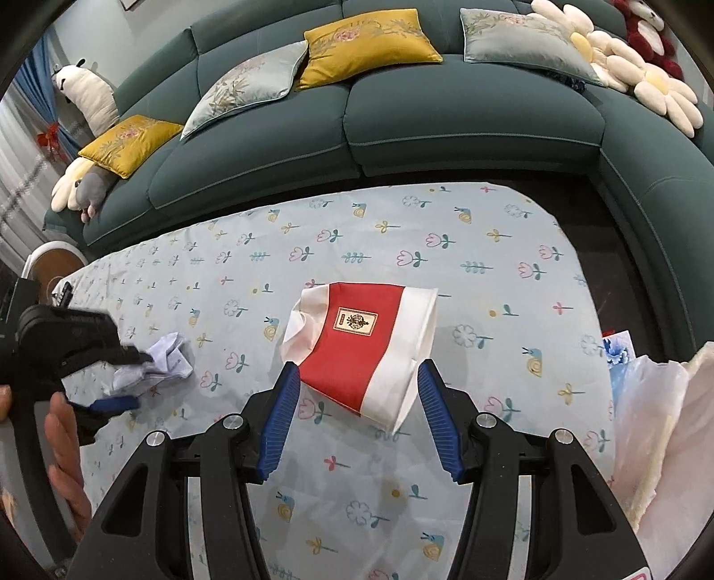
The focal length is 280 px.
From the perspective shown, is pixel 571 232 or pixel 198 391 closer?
pixel 198 391

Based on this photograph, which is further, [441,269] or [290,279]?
[290,279]

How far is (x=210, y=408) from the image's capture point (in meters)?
0.19

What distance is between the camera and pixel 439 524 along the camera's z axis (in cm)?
11.9

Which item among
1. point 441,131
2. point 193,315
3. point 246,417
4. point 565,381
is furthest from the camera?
point 441,131

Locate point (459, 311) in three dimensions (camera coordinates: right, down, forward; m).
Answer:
(0.070, 0.008, 0.185)

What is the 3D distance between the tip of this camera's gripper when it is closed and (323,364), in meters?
0.04

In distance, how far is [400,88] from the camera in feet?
1.70

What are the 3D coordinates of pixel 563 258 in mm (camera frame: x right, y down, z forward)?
(170, -34, 183)

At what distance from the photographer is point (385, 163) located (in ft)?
2.07

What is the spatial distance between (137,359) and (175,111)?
54.88 inches

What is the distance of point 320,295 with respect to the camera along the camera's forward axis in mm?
174

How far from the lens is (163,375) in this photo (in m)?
0.20

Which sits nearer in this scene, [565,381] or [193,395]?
[565,381]

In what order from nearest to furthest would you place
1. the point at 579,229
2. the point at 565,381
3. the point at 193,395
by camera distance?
the point at 565,381 → the point at 193,395 → the point at 579,229

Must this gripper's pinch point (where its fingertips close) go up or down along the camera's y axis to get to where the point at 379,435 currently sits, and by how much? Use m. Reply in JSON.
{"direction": "down", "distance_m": 0.047}

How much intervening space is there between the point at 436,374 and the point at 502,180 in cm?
97.1

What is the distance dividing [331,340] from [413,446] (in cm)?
8.3

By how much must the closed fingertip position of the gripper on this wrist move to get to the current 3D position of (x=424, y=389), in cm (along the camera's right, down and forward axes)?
(2.6, 0.1, -2.0)

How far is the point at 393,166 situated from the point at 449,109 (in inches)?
8.25

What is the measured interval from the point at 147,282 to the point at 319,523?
0.35m

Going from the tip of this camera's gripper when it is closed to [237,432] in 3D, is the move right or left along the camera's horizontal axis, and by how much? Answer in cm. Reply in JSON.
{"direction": "left", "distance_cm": 3.8}

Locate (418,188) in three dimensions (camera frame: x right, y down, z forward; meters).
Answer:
(0.059, -0.112, 0.256)

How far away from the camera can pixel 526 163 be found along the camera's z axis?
0.58 meters

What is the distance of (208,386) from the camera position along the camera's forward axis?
0.656 feet

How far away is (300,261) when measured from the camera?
0.24 metres

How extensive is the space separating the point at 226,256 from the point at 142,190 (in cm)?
84.2
